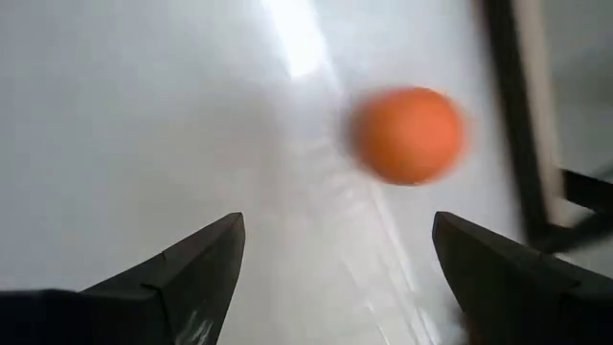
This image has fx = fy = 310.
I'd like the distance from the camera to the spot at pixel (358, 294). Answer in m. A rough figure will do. 0.31 m
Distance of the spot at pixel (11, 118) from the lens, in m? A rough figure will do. 0.22 m
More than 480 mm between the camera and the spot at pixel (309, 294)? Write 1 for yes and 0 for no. 0
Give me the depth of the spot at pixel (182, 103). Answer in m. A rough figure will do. 0.24 m
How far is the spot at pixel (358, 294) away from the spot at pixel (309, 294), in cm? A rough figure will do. 5 cm
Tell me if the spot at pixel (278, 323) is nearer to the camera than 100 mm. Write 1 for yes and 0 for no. 0
